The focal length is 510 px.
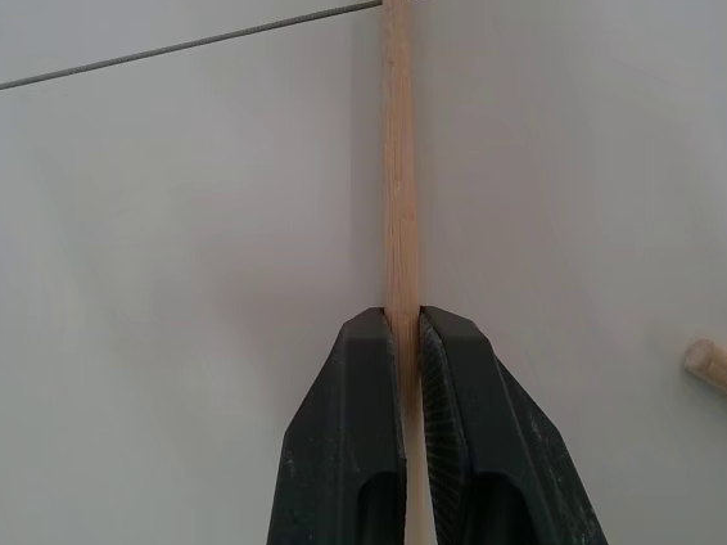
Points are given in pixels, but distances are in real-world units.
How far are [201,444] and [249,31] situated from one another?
0.091m

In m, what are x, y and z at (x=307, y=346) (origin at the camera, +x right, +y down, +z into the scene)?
(-0.011, 0.015, 0.103)

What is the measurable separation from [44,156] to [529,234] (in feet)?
0.365

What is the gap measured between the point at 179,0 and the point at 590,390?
12.5 cm

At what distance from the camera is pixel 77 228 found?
0.114 m

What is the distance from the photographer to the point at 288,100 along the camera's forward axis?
112mm

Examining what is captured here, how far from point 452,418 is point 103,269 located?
0.085 meters

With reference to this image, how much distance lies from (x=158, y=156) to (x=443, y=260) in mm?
68

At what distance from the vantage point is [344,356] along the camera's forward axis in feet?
0.249

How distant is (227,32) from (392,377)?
3.52 inches

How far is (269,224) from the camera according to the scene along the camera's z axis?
0.107 meters

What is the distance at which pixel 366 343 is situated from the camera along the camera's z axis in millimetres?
78

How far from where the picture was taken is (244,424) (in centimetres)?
10.4

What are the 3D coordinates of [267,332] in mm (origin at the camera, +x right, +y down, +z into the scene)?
(-20, 12, 105)

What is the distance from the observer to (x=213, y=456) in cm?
10.3

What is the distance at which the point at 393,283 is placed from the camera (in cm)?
10.2

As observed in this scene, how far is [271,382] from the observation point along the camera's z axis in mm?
104

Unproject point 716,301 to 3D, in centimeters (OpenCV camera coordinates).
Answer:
(7.2, 0.6, 10.4)
